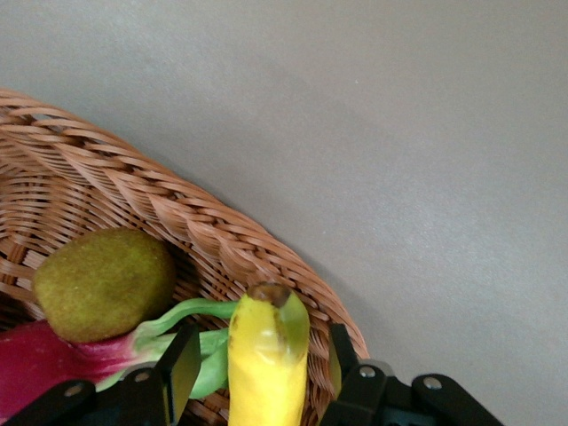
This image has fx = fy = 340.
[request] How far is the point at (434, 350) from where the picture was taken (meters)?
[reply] The point at (434, 350) lies at roughly 0.229 m from the camera.
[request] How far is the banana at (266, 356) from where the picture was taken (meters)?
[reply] The banana at (266, 356) lies at roughly 0.141 m from the camera.
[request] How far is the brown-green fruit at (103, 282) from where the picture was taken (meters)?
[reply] The brown-green fruit at (103, 282) lies at roughly 0.171 m from the camera.
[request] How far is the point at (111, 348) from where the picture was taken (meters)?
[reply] The point at (111, 348) lies at roughly 0.183 m from the camera.
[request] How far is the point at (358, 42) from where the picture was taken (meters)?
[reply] The point at (358, 42) lies at roughly 0.213 m from the camera.
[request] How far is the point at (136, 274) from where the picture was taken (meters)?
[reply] The point at (136, 274) lies at roughly 0.179 m from the camera.
